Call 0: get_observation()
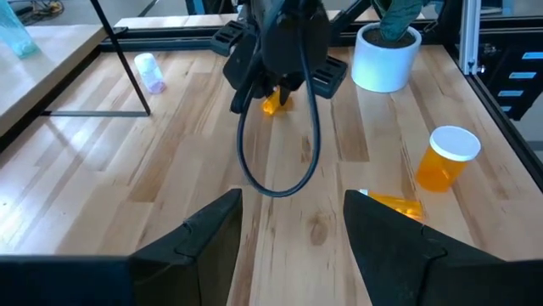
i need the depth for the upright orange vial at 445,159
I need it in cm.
28.2 cm

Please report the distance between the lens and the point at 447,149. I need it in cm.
28.0 cm

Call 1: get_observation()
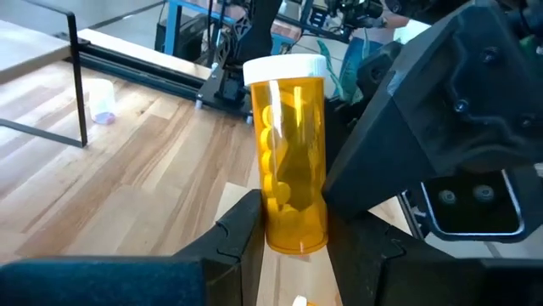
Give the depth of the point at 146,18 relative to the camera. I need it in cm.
312.2 cm

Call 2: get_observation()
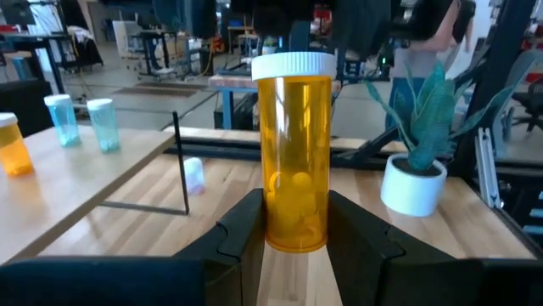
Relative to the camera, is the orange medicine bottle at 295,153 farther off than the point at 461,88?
no

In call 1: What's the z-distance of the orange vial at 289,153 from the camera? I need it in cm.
8.9 cm

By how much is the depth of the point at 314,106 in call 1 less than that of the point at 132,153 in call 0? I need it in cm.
31.4 cm

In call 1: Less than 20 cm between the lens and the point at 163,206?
no

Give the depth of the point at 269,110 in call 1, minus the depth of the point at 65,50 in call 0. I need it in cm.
-21.9 cm

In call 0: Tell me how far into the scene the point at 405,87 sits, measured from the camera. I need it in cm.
46.0 cm

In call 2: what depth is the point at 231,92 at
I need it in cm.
176.2 cm

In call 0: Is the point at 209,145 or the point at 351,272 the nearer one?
the point at 351,272

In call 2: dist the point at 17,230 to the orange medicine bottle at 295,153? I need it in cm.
25.2 cm

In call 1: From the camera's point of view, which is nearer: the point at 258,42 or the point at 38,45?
the point at 38,45

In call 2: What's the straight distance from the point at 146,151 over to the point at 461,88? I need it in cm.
45.7 cm

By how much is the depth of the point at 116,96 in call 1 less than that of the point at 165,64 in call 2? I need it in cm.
454.6 cm

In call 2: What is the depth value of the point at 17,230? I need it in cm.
21.6 cm

